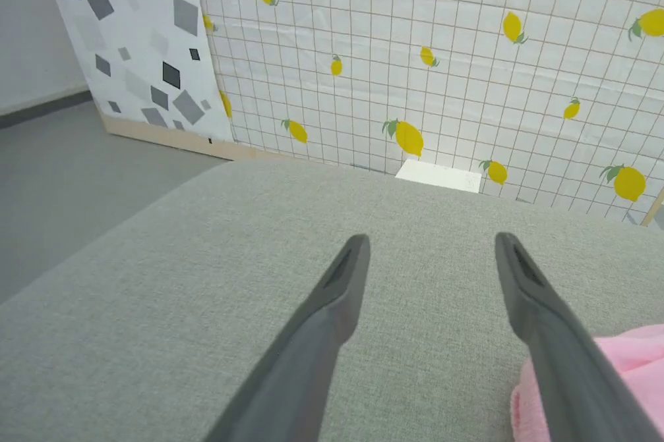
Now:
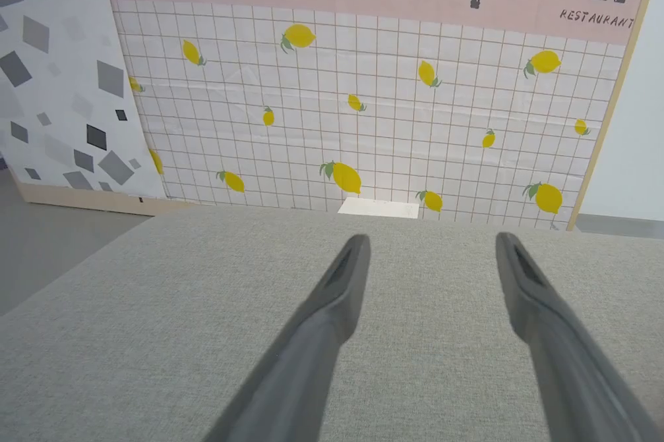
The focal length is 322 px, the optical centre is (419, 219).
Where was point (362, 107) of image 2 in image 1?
[435, 62]
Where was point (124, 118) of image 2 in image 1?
[197, 57]
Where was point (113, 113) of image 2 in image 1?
[187, 52]
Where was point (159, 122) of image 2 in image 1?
[229, 64]
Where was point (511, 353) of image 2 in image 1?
hidden
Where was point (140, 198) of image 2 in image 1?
[209, 139]
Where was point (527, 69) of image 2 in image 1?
[633, 30]
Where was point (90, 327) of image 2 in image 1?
[156, 283]
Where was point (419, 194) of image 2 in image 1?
[483, 164]
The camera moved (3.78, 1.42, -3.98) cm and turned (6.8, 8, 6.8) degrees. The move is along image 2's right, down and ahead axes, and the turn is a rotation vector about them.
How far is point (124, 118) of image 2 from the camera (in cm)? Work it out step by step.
Same point in image 1: (197, 57)
Lens distortion: too large to triangulate
Estimated depth: about 85.7 cm
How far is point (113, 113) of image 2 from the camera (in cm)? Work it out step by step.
Same point in image 1: (187, 52)
Lens distortion: too large to triangulate
Estimated depth: about 85.1 cm
